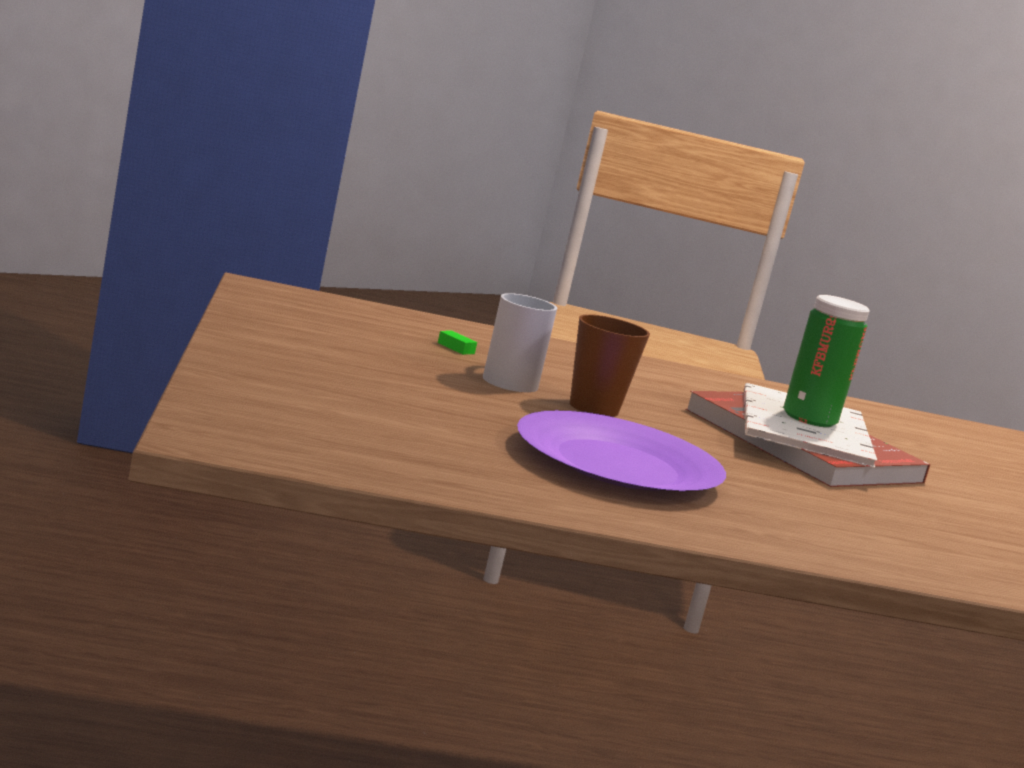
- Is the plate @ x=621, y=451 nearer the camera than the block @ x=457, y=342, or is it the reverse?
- the plate
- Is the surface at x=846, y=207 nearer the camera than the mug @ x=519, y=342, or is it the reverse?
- the mug @ x=519, y=342
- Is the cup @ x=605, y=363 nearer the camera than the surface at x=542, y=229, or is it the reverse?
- the cup @ x=605, y=363
